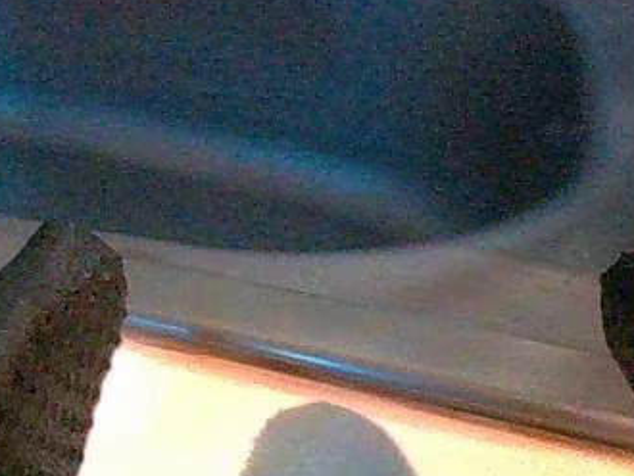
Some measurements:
how far is point (129, 394) from point (287, 181) in real life
Give it in centimetres.
38.9
Which is the closer of the two, point (287, 181) or point (8, 288)?
point (8, 288)
What's the distance to point (129, 394) from the camera position? Give it in centimetres.
13.1
Which one is more distant from the lens: point (402, 206) or point (444, 444)?
point (402, 206)
What distance separates point (402, 206) from point (367, 309)? Give it in centimetres.
33.9
What depth would a depth sensor at the camera report for point (323, 283)? Give it in centimetres.
16.1
For this image, determine the depth of point (367, 309). Give it in centimetres.
15.3
How far is point (444, 444) located from point (8, 288)? Give it in centimetres.
7.7
